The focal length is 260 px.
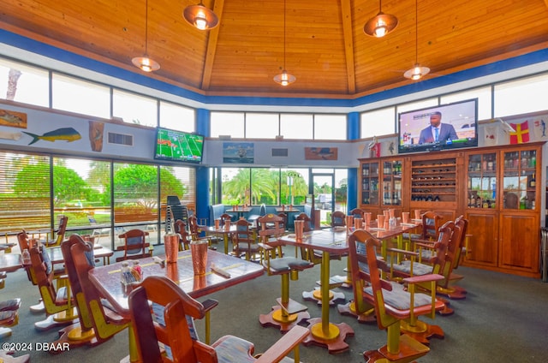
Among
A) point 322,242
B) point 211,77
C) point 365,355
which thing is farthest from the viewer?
point 211,77

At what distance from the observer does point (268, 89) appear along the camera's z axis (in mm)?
7867

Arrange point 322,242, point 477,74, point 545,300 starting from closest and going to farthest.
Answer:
point 322,242, point 545,300, point 477,74

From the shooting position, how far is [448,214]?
5695 millimetres

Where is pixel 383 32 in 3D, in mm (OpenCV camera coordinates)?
(1534, -2100, 3703)

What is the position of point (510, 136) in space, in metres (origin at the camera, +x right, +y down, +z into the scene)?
(4.79, -0.91, 5.33)

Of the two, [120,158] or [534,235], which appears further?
[120,158]

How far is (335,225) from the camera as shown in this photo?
5512 millimetres

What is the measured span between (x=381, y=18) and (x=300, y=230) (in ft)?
9.95

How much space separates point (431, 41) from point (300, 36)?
116 inches

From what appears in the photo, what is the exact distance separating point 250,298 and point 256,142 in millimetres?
5207

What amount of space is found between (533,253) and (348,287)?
3491 mm

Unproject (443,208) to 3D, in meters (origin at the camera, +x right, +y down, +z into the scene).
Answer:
(3.72, 0.59, 5.77)

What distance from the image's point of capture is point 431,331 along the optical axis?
2.79 metres

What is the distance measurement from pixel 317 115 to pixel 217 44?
11.7 ft

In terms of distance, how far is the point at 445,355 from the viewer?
2461 millimetres

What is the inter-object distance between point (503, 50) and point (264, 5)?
5.16 m

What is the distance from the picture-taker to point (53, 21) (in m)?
5.00

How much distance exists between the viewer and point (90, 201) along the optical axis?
611 centimetres

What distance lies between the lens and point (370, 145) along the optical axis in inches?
296

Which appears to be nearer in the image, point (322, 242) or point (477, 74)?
point (322, 242)

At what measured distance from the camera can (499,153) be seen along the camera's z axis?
512 centimetres

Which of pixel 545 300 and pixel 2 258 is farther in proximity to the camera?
pixel 545 300
